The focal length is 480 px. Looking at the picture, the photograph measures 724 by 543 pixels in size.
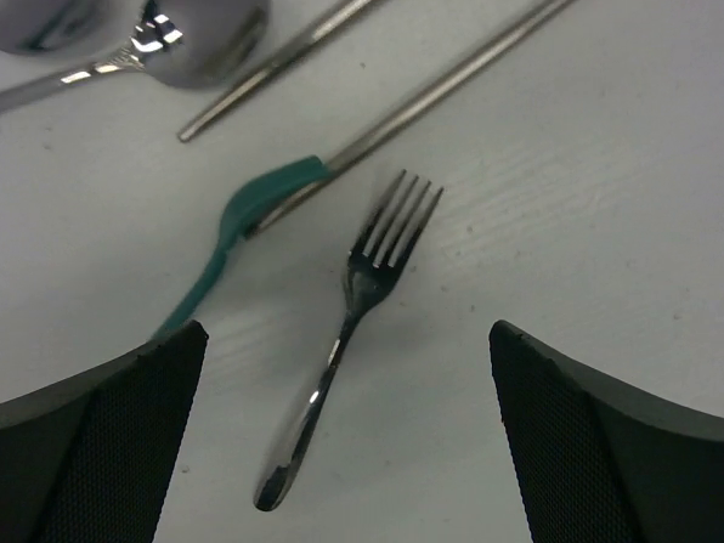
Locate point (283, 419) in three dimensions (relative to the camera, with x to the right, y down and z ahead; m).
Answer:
(-0.035, 0.065, 0.208)

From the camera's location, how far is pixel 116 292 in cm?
18.9

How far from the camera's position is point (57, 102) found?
0.17 metres

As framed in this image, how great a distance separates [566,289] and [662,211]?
0.05 meters

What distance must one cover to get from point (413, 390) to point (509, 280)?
0.06 meters

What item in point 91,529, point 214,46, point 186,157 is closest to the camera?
point 91,529

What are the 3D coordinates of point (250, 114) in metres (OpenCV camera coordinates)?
(-0.041, -0.058, 0.176)

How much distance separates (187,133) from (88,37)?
0.147 feet

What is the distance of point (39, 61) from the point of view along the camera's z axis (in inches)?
6.52

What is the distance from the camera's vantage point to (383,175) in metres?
0.18

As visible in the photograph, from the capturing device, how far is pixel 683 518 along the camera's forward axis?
0.196 ft

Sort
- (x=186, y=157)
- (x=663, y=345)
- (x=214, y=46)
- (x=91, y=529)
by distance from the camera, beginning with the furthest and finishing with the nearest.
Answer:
(x=663, y=345) > (x=186, y=157) > (x=214, y=46) > (x=91, y=529)

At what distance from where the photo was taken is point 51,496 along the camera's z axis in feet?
0.24

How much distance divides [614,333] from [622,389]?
135 millimetres

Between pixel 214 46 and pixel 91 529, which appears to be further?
pixel 214 46

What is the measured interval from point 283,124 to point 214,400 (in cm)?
11.9

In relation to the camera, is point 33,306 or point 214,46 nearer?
point 214,46

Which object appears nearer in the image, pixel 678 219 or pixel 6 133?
pixel 6 133

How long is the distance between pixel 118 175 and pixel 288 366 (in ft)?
0.33

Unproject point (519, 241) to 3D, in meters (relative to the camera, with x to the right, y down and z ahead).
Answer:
(0.065, -0.013, 0.196)

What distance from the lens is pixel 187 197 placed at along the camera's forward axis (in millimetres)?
182

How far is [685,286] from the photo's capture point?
0.21 m

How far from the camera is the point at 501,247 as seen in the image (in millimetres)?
196
